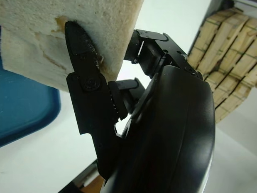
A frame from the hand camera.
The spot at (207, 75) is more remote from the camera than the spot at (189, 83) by 269 centimetres.
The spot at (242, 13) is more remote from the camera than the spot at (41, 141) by 216 centimetres.
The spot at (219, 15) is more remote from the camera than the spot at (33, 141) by 214 centimetres.
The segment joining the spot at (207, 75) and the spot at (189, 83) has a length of 321 centimetres.
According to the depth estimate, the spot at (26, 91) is 15 centimetres from the camera.
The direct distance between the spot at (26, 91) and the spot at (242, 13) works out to 363 centimetres.
